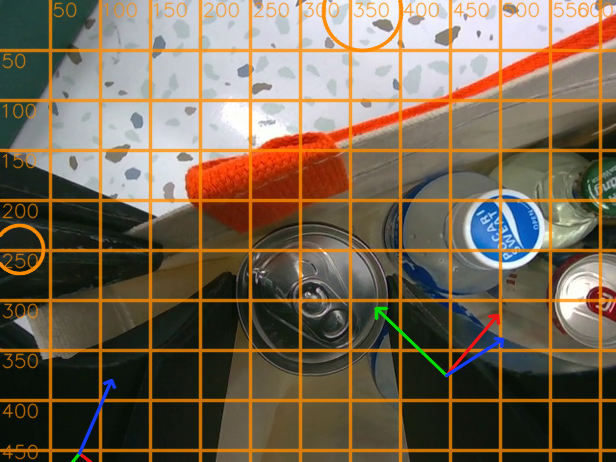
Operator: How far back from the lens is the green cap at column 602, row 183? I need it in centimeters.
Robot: That's 17.4 cm.
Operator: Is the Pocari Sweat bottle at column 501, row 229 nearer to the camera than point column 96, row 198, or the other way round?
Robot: The nearer one is point column 96, row 198.
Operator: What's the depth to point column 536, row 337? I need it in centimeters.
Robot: 29.2 cm from the camera.
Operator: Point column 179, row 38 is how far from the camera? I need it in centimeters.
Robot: Maybe 35.9 cm.
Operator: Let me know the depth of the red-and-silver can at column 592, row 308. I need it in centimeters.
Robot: Maybe 20.6 cm.
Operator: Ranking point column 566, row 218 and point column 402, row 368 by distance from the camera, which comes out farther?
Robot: Point column 566, row 218 is more distant.
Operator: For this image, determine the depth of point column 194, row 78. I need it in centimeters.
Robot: 35.8 cm.
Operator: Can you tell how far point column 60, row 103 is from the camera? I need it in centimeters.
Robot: Point column 60, row 103 sits about 36.8 cm away.
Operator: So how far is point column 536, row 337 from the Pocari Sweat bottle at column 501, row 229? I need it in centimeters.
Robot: approx 20.2 cm
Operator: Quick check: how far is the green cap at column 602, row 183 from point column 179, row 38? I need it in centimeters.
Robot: 36.2 cm
